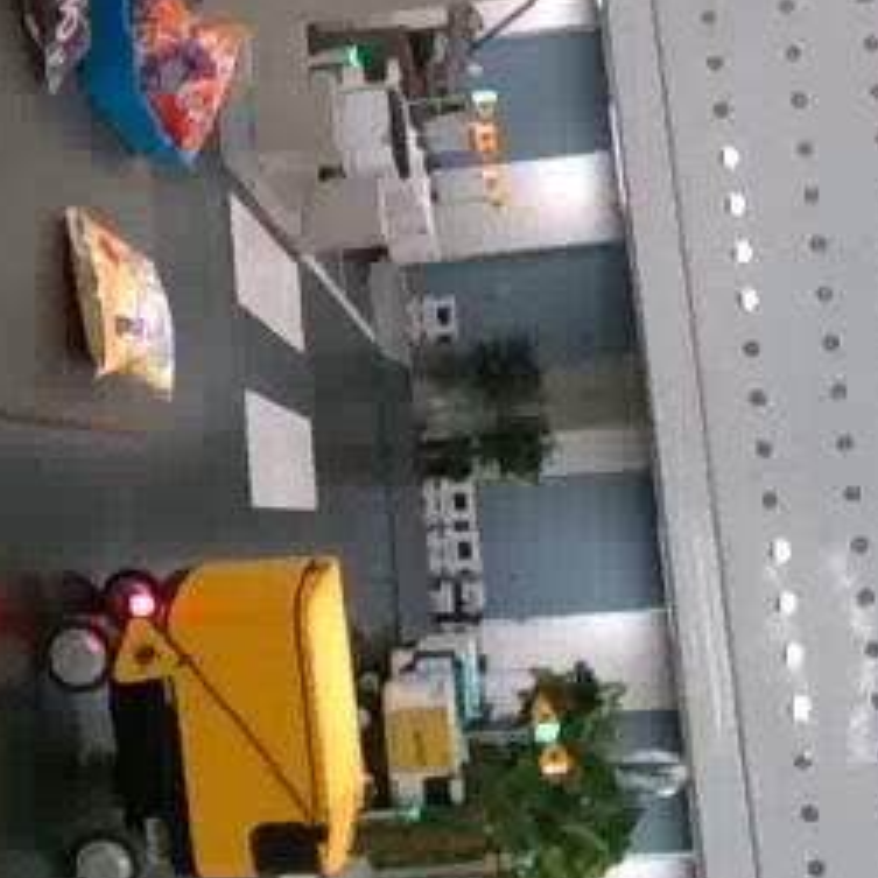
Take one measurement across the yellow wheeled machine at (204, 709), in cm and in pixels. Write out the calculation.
True size: about 74.9 cm
Opposite edges: (189, 571), (224, 877)
Size in pixels = sqrt((224 - 189)^2 + (877 - 571)^2) = 308 px
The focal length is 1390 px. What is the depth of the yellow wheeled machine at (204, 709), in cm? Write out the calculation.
Depth = focal length * true size / size in pixels = 1390 * 74.9 / 308 = 338.0 cm
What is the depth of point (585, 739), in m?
8.35
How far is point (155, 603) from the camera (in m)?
3.47
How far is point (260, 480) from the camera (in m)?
6.31
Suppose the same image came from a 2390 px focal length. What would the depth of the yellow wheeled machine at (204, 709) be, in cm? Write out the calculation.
Depth = focal length * true size / size in pixels = 2390 * 74.9 / 308 = 581.2 cm
